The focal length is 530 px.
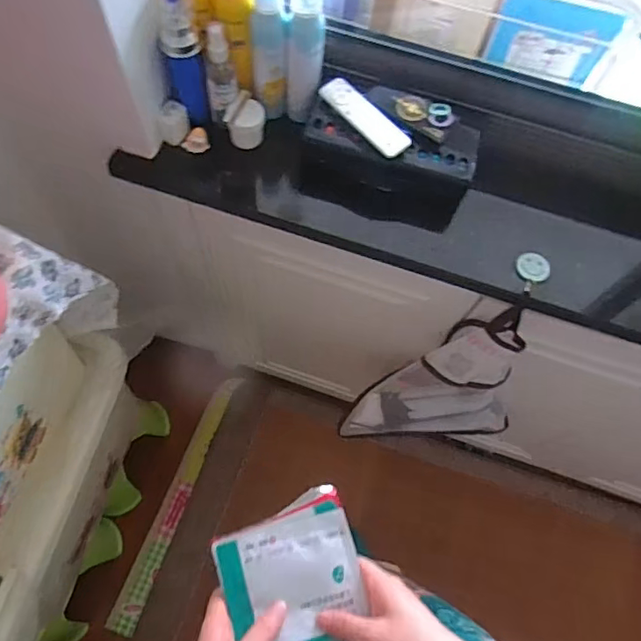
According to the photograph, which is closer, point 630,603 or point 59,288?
point 59,288

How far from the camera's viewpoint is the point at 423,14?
0.872 meters

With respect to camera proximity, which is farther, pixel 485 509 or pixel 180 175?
pixel 485 509

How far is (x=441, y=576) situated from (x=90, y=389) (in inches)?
42.04

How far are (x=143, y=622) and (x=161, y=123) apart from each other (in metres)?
1.171

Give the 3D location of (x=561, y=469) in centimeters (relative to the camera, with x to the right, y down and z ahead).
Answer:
(60.9, 37.9, 136.5)

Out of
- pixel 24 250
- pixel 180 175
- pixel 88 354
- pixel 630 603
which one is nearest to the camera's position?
pixel 24 250

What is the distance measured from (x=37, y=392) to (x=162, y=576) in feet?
2.504

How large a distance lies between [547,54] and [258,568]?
2.743ft

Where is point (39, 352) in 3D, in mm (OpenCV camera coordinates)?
(-422, 49, 779)

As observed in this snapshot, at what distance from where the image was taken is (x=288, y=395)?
1482 mm

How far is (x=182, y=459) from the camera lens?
1.442 metres

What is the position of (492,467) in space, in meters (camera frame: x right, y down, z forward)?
(0.457, 0.395, 1.431)

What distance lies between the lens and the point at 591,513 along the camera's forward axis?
1.350 m

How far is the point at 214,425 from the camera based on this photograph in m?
1.450

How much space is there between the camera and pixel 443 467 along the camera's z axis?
57.64 inches

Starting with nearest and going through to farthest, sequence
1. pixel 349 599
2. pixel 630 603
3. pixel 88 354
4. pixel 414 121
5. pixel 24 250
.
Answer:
1. pixel 349 599
2. pixel 24 250
3. pixel 414 121
4. pixel 88 354
5. pixel 630 603

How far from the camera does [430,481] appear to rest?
1466mm

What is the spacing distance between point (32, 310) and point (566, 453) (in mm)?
1264

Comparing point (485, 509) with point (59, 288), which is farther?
point (485, 509)

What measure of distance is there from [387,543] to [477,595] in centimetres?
25.9

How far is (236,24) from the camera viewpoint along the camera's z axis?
65.4 centimetres

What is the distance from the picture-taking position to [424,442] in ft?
4.856
